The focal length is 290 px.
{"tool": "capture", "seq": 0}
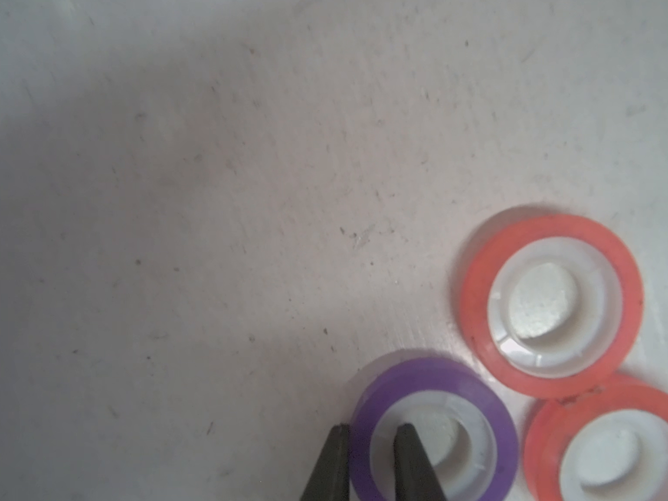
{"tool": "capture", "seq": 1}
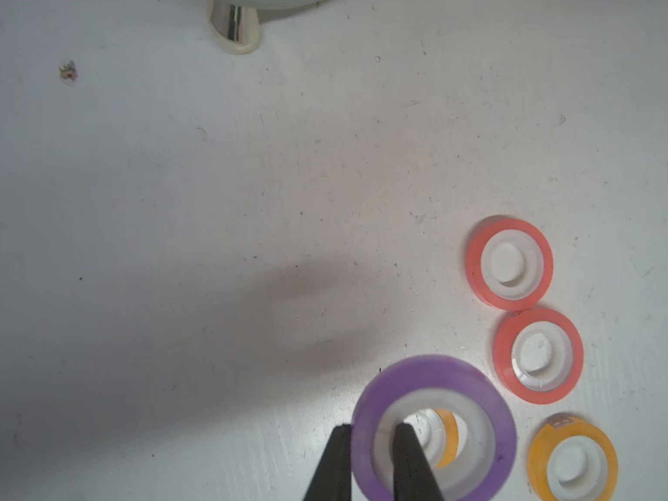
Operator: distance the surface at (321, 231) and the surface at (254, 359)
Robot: roughly 7.9 cm
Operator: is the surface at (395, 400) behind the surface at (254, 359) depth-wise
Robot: Nope.
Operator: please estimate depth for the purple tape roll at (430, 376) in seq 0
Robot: Looks like 8.4 cm.
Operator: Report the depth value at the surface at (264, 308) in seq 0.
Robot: About 9.3 cm from the camera.
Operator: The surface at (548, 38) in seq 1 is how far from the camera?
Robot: About 19.0 cm.
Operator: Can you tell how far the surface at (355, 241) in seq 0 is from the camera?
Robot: The surface at (355, 241) in seq 0 sits about 9.1 cm away.
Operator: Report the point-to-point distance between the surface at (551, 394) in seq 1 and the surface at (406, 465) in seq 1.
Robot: The distance is about 15.7 cm.
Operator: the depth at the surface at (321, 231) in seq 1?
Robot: The camera is 17.3 cm from the surface at (321, 231) in seq 1.
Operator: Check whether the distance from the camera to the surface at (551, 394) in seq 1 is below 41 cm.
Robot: Yep.
